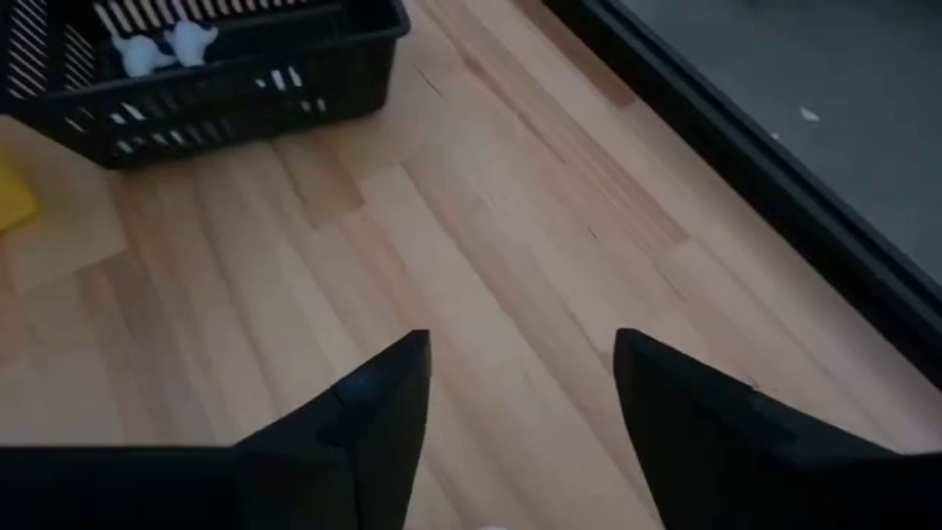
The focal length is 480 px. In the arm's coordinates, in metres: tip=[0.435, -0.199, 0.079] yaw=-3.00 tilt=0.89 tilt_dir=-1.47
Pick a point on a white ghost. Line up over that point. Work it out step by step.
White ghost: pixel (187, 39)
Spot straight below the gripper: (490, 424)
Offset right in the image: about -0.154 m
Offset up in the image: about 0.182 m
Image right, in the arm's axes = (cos(yaw), sin(yaw)) = (cos(-3.00), sin(-3.00)) = (-0.990, -0.141)
Image up, in the arm's axes = (-sin(yaw), cos(yaw)) = (0.141, -0.990)
Move = offset right * image right + offset up * image up = -0.154 * (-0.990, -0.141) + 0.182 * (0.141, -0.990) = (0.178, -0.158) m
Goal = tip + move = (0.435, -0.199) + (0.178, -0.158) = (0.613, -0.357) m
Length of the move = sqrt(0.178^2 + (-0.158)^2) = 0.238 m
Lined up before the move (within 0.02 m)? 0.238 >= 0.02, so no
